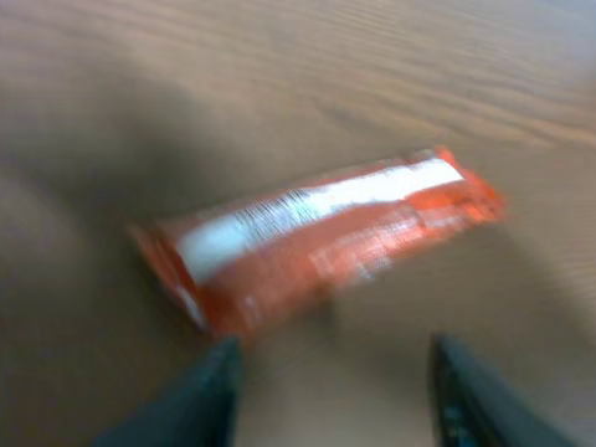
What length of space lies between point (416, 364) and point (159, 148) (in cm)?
14.6

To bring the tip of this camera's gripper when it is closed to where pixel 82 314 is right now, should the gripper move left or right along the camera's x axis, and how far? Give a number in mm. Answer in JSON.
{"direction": "left", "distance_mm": 79}

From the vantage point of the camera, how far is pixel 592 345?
220 mm

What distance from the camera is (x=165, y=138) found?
0.588 feet

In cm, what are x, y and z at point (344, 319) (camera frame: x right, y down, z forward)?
(2.0, 4.1, 17.2)

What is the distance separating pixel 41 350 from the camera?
0.434 feet

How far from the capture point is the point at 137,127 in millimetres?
176

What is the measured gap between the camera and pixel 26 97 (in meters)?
0.165

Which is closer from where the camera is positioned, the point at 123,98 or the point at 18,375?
the point at 18,375

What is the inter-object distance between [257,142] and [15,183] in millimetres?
96

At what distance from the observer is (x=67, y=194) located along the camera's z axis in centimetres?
15.5

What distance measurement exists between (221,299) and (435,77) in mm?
217

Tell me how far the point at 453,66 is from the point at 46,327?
291 mm

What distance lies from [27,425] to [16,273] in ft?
0.154

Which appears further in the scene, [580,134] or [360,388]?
[580,134]

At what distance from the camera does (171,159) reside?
0.176 metres

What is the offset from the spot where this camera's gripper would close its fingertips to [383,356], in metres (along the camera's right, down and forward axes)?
(0.029, 0.023, 0.077)

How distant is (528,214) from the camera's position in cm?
24.9

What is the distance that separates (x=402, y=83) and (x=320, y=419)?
0.671 ft

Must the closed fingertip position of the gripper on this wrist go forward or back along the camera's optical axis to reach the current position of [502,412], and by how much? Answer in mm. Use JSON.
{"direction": "back", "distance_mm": 37}

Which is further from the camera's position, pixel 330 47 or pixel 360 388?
pixel 330 47

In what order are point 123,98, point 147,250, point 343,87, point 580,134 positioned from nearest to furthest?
point 147,250, point 123,98, point 343,87, point 580,134

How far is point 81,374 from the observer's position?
0.133 metres

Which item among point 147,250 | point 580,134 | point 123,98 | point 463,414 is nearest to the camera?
point 463,414

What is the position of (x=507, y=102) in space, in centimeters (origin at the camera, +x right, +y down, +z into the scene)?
(16.1, -9.4, 29.7)

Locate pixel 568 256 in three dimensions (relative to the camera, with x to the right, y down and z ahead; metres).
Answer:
(0.175, 0.021, 0.246)

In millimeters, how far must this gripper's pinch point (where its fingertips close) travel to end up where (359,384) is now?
77
